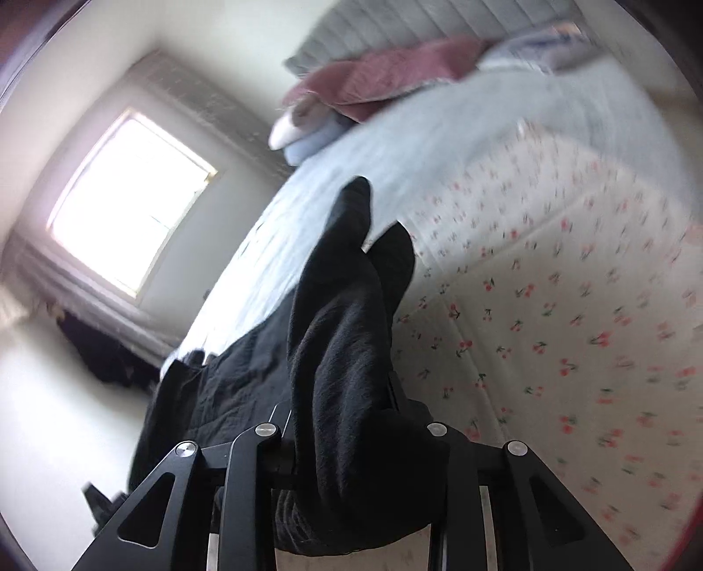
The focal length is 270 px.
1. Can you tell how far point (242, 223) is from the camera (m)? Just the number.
2.177
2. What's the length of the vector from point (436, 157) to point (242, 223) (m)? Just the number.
2.111
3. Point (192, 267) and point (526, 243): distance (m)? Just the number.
2.378
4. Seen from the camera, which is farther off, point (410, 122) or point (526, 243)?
point (410, 122)
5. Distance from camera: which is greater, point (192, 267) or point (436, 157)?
point (192, 267)
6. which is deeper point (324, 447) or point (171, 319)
point (171, 319)
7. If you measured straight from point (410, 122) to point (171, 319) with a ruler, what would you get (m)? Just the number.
2.266
